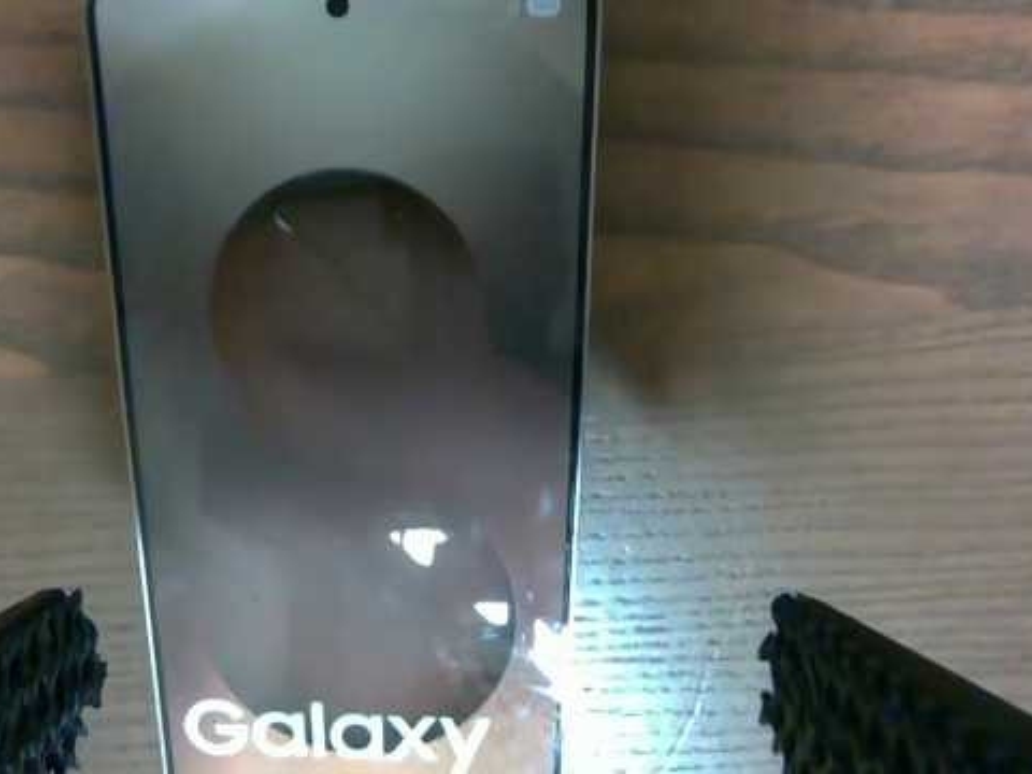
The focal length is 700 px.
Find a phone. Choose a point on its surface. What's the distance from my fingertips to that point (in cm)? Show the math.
Where the fingertips would meet: pixel (435, 635), depth ≈ 9.5 cm
Phone: pixel (347, 138), depth ≈ 11.5 cm
Ahead = object depth - fingertip depth = 11.5 - 9.5 = 2.0 cm
Right of the fingertips ≈ -1.5 cm
Down from the fingertips ≈ -7.5 cm
Distance = √(ahead² + right² + down²) = √(2.0² + (-1.5)² + (-7.5)²) = 7.9 cm
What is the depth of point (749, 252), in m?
0.119
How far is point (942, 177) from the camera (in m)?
0.116
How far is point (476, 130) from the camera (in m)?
0.114
